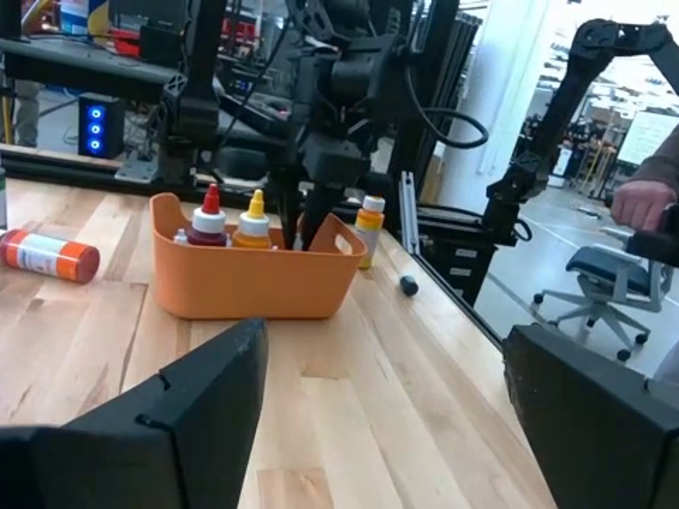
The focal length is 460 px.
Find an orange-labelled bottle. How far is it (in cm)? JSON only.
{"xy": [60, 259], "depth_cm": 42.6}
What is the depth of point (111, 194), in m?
0.65
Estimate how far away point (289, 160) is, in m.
0.49
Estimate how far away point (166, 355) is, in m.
0.39
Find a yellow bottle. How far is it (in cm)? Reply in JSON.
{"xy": [252, 233], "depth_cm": 44.6}
